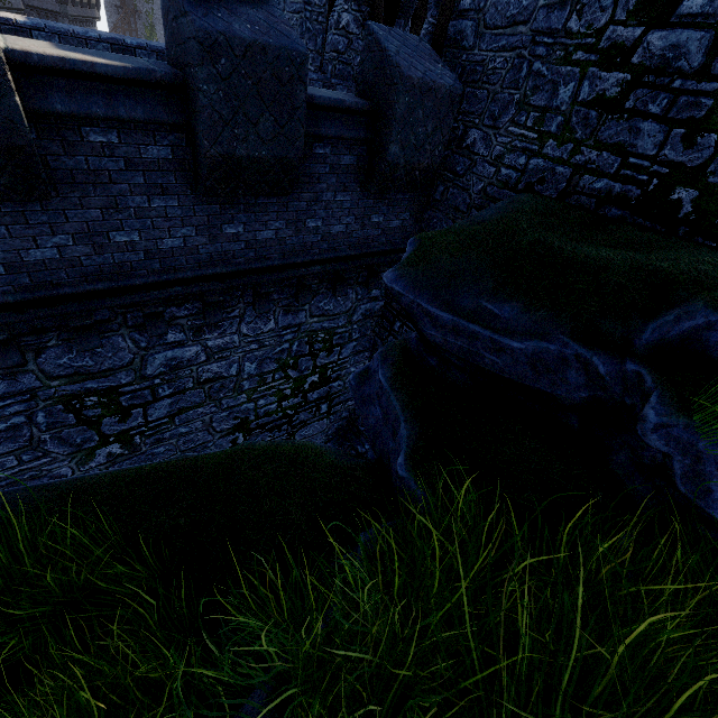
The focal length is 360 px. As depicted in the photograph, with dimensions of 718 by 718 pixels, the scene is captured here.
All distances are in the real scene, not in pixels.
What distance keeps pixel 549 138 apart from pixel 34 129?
22.6ft

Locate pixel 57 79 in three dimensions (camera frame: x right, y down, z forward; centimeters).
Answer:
(-313, -290, 372)

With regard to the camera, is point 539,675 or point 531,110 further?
point 531,110

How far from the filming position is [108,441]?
743 centimetres

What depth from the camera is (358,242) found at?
7477 mm

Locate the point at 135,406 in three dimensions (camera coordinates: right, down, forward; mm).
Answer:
(-4547, 969, 7293)

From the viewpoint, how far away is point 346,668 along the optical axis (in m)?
1.83

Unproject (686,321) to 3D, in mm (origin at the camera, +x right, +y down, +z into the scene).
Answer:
(2631, -302, 2889)

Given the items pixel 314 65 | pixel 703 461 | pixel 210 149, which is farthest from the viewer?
pixel 314 65

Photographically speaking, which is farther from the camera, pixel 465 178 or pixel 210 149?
pixel 465 178

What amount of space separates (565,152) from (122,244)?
6.74 m

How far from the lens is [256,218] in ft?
19.1

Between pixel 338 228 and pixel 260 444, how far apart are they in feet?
14.5

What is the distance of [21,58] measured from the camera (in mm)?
3473

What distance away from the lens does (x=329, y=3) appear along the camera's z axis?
27.7ft

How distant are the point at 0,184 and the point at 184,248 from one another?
2.07 m

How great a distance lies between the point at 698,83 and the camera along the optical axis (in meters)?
4.35

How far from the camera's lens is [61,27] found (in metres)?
6.04

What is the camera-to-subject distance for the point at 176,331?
6809 millimetres

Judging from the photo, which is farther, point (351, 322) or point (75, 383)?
point (351, 322)

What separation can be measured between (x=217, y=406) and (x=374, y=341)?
4811mm

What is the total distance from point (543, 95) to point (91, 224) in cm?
688

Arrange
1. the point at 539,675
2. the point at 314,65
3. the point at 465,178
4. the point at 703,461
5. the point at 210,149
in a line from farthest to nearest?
1. the point at 314,65
2. the point at 465,178
3. the point at 210,149
4. the point at 703,461
5. the point at 539,675
